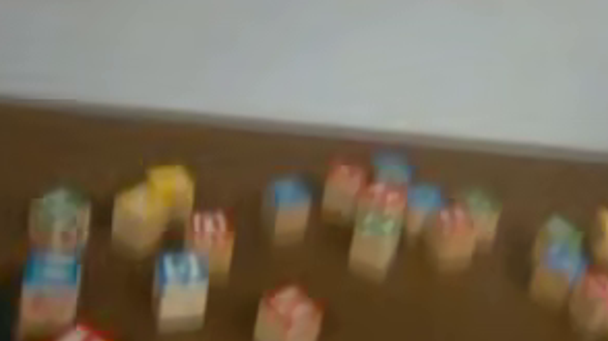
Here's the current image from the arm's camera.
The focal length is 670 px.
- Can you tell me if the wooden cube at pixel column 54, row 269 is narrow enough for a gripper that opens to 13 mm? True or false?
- false
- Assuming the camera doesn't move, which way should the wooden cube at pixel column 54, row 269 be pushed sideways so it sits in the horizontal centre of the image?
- right
